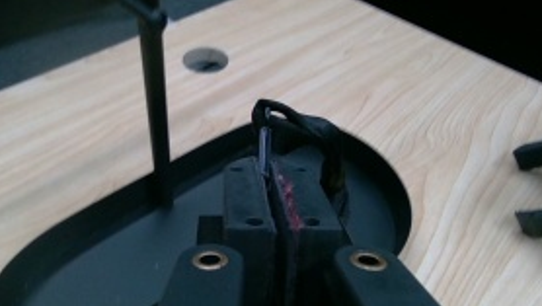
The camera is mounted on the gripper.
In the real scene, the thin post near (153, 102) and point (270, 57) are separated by 257 millimeters, point to point.
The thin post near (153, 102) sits 233 millimeters from the camera.
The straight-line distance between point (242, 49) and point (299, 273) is 421 millimeters.
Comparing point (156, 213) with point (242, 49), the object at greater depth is point (242, 49).
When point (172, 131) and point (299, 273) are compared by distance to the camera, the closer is point (299, 273).
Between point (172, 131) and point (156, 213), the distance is 93 millimeters.
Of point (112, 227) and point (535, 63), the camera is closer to point (112, 227).
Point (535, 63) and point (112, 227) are 758 millimeters apart.
